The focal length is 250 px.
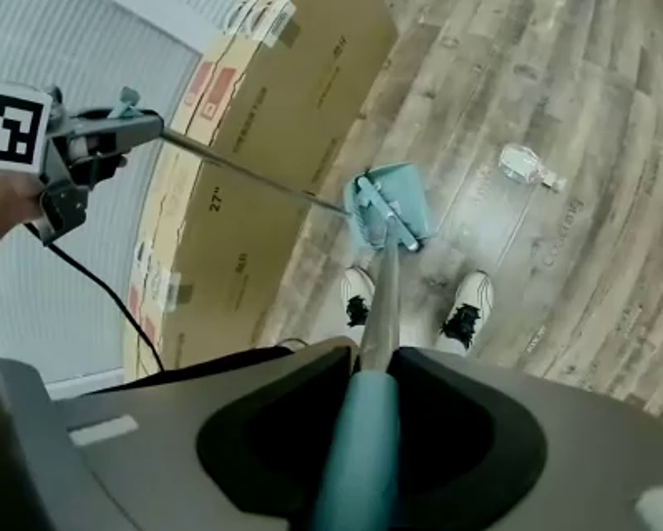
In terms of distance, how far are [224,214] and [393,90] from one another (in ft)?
2.174

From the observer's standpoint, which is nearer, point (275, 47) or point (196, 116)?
point (275, 47)

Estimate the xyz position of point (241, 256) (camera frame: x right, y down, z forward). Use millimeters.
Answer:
(-267, -23, 735)

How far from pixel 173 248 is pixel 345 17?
2.425 feet

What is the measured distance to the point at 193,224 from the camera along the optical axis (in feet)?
1.829

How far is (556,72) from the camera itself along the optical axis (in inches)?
16.26

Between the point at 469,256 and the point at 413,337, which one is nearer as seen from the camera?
the point at 469,256

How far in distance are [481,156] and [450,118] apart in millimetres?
158

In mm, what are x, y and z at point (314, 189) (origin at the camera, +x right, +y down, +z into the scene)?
(-64, -257, 834)

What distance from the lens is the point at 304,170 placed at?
74.1cm

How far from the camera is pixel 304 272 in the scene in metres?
0.911

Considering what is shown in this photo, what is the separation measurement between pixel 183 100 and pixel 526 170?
37.81 inches

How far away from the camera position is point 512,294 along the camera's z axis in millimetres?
573

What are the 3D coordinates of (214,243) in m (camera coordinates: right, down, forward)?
(-0.305, -0.052, 0.635)

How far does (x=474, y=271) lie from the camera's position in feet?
2.044

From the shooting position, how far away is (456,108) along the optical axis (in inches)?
23.42

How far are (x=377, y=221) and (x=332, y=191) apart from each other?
208 millimetres

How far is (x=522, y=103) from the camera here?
489 mm

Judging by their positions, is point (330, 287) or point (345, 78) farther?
point (330, 287)

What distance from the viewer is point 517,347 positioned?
1.887 feet

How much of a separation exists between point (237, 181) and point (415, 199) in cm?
49.0
